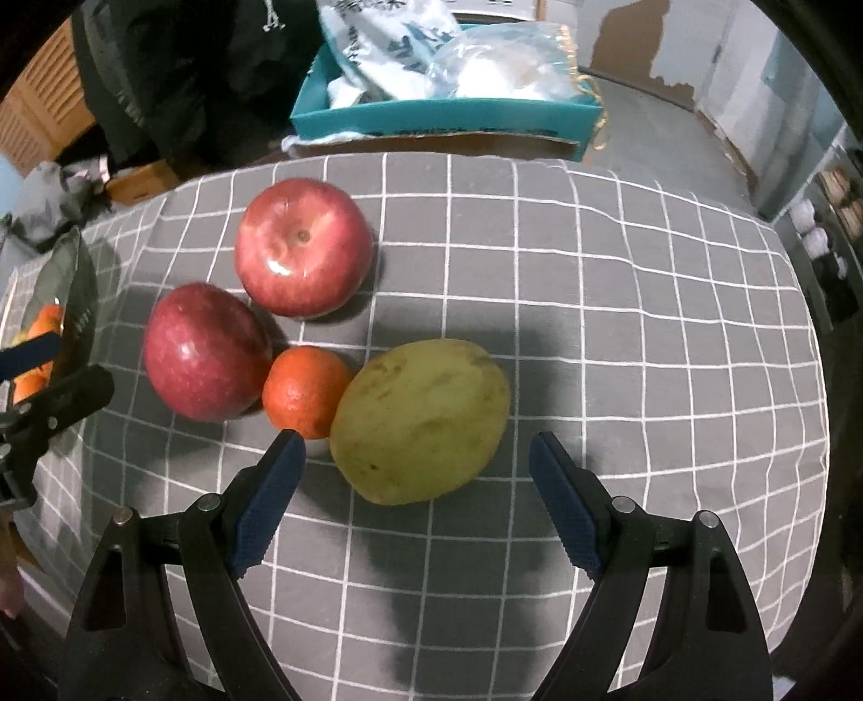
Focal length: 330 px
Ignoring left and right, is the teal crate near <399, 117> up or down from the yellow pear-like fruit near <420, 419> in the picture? up
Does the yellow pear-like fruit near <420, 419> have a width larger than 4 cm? yes
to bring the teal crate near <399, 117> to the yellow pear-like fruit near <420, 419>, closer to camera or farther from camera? closer
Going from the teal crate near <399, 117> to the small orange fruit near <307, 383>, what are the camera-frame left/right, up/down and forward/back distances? 2.9 cm left; 25.5 cm down; 15.0 cm back
